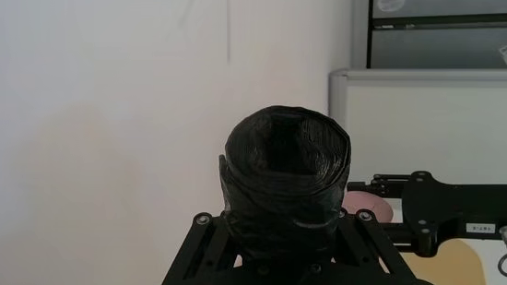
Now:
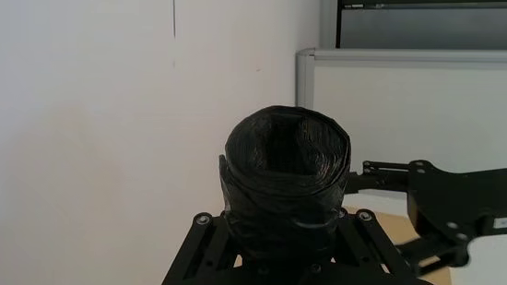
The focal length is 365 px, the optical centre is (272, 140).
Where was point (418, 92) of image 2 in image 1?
[448, 111]
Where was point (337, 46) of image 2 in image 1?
[368, 66]
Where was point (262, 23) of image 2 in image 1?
[299, 48]
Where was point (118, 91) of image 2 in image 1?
[186, 114]
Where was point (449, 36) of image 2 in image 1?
[479, 55]
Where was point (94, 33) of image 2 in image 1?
[171, 66]
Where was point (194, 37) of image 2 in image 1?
[244, 64]
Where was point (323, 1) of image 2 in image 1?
[353, 23]
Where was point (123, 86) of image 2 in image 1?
[190, 109]
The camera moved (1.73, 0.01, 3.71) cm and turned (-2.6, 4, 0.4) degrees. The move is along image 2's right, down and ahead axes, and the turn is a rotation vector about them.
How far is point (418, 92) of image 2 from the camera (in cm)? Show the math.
Match in image 1: (448, 111)
Lens distortion: small
Corrected for the turn = (448, 111) rotated by (2.6, -4, -0.4) degrees = (418, 94)
Parallax in y = 94 − 92 = 2 px, too small to triangulate
Depth ≈ 75.9 cm
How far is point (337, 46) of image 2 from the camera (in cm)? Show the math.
Match in image 1: (368, 66)
Lens distortion: small
Corrected for the turn = (368, 66) rotated by (2.6, -4, -0.4) degrees = (341, 49)
Parallax in x = 341 − 337 = 4 px, too small to triangulate
Depth ≈ 108.9 cm
